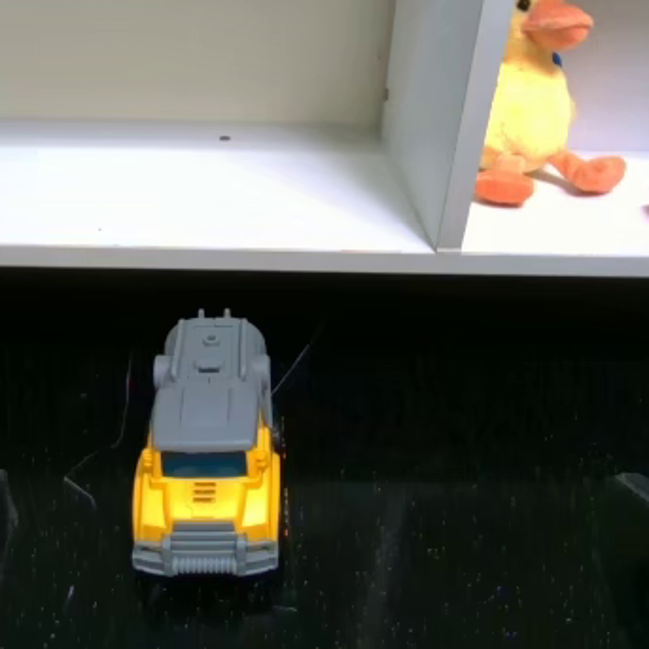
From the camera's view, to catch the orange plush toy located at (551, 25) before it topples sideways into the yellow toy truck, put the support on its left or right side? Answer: left
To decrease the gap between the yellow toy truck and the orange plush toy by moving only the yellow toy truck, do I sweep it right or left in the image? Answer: right
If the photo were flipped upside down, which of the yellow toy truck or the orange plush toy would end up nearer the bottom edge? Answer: the orange plush toy
